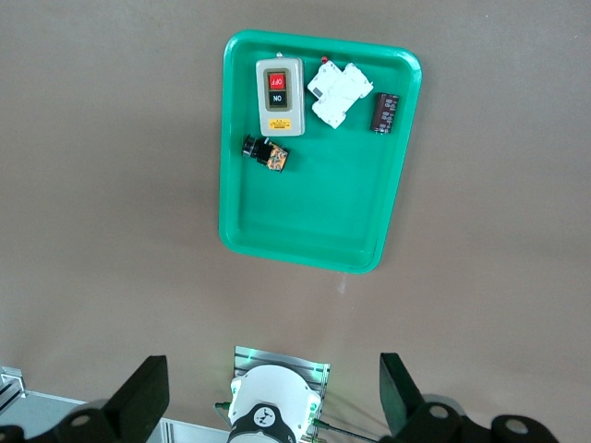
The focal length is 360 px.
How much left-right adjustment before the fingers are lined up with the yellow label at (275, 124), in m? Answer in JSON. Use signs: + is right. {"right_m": -0.021}
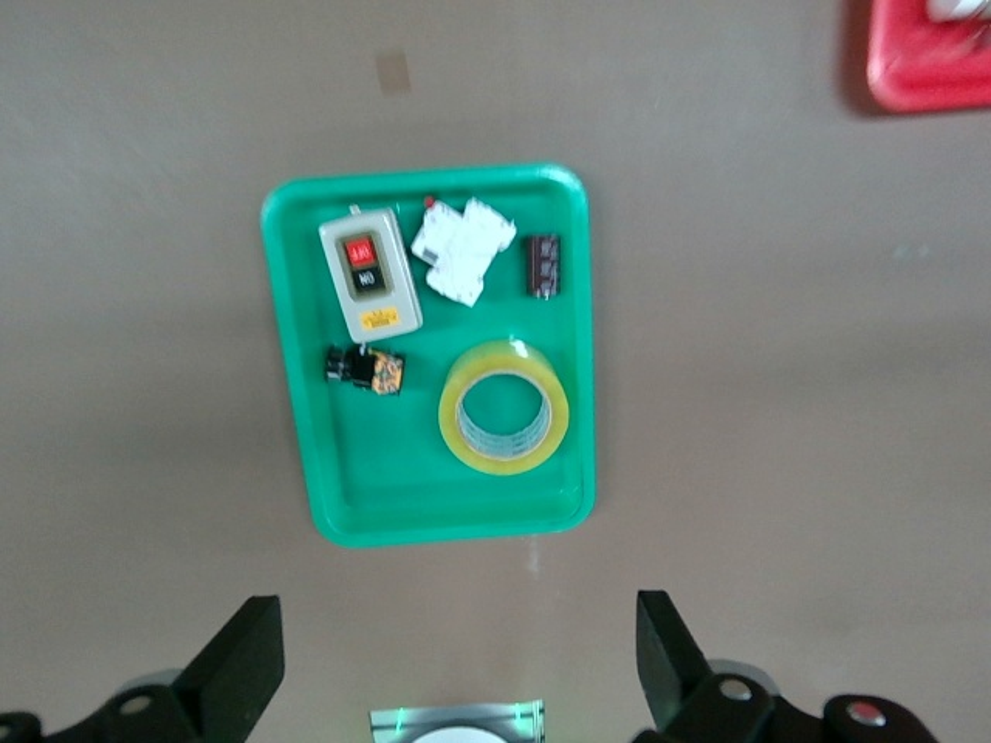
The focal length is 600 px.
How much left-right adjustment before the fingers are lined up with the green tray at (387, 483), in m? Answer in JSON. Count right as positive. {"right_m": -0.100}
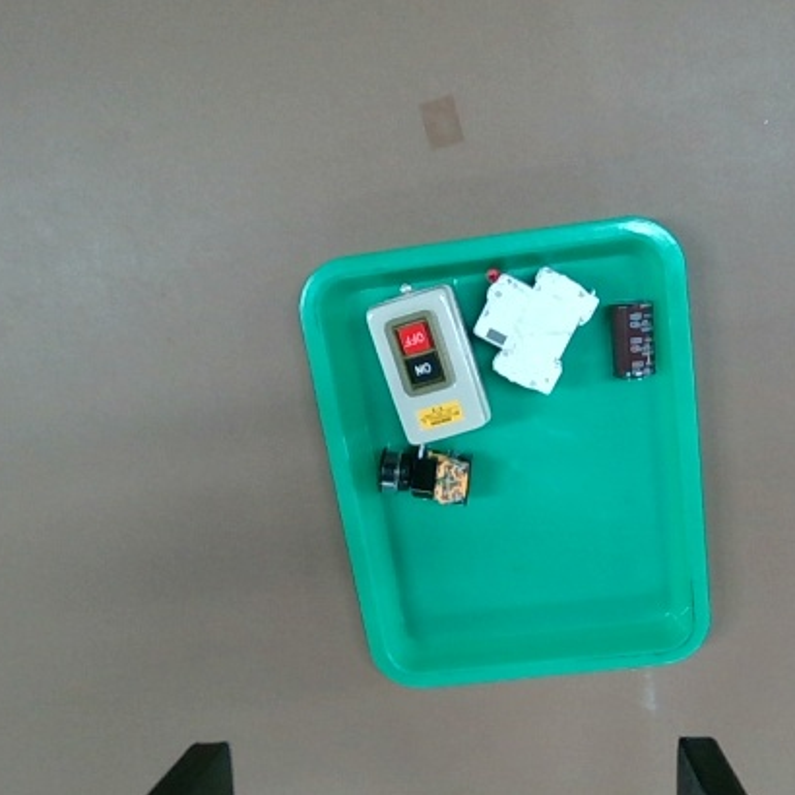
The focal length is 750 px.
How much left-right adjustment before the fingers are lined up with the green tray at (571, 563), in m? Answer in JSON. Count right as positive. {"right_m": 0.061}
